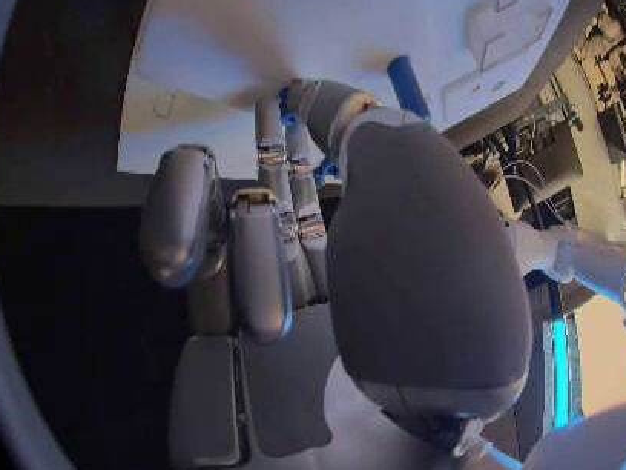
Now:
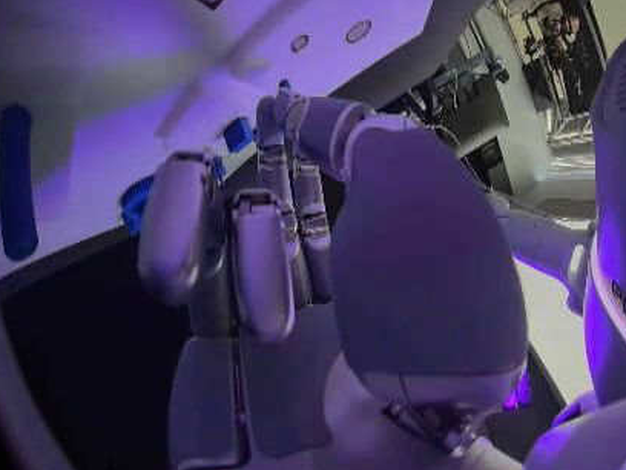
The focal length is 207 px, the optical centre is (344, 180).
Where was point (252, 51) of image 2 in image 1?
[458, 88]
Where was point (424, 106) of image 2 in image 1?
[507, 147]
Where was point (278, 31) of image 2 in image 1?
[472, 82]
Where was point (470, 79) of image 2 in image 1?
[546, 125]
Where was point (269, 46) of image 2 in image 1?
[464, 88]
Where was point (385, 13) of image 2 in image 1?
[509, 77]
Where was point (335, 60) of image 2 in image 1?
[478, 101]
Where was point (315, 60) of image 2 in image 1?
[471, 99]
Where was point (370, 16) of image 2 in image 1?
[503, 78]
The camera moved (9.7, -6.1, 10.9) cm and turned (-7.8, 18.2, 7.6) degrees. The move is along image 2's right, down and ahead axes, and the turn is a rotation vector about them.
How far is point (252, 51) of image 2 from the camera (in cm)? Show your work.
Same point in image 1: (458, 88)
Lens distortion: too large to triangulate
Depth ≈ 10.2 cm
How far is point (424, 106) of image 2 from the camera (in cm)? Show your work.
Same point in image 1: (507, 147)
Lens distortion: too large to triangulate
Depth ≈ 67.6 cm
